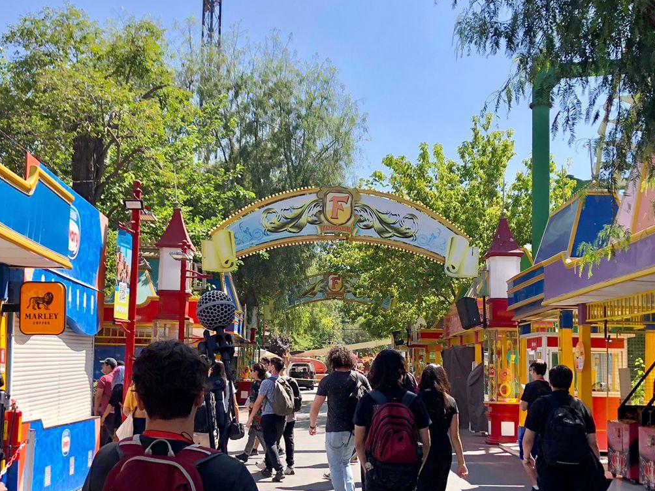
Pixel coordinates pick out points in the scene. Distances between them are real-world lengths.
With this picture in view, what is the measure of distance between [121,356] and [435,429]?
69.8ft

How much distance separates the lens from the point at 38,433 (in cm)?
822

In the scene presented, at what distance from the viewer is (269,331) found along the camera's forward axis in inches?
1858

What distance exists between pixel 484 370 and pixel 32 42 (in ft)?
53.7

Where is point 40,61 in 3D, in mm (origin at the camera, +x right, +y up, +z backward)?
(-8441, 5385, -23626)

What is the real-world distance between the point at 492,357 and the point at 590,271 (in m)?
9.96

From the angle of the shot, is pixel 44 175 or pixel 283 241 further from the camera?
pixel 283 241

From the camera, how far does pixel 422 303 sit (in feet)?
93.5

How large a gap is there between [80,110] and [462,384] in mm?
12616

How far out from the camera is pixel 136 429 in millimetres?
6285

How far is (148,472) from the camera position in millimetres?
2200

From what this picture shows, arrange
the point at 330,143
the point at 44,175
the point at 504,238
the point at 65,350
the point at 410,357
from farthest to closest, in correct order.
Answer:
the point at 410,357, the point at 330,143, the point at 504,238, the point at 65,350, the point at 44,175

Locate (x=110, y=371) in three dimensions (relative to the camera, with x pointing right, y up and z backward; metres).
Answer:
(-3.06, -1.77, -10.93)

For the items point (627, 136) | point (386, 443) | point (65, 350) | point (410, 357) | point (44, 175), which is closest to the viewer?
point (386, 443)

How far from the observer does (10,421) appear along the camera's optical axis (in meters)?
7.38

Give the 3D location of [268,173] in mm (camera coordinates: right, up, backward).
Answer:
(-2275, 2775, -30658)

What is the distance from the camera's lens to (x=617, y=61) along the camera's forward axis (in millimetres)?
6946

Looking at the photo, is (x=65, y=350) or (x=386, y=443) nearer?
(x=386, y=443)

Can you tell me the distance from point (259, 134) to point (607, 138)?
976 inches

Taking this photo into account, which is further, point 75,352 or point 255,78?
point 255,78

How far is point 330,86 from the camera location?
107ft

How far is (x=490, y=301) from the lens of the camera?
17.8 m

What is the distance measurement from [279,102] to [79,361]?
71.9 ft
